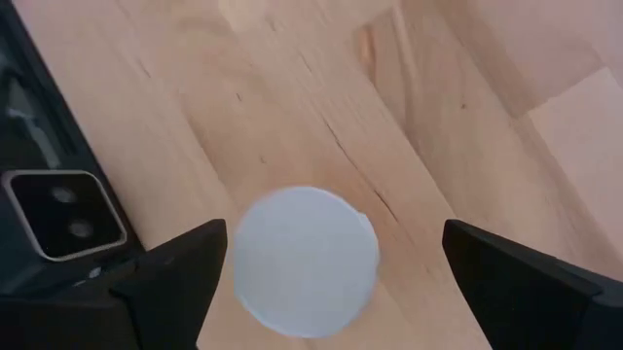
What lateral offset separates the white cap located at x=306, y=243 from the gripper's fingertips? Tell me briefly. About 11 mm left.
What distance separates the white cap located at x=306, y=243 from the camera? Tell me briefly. Depth: 93 mm.
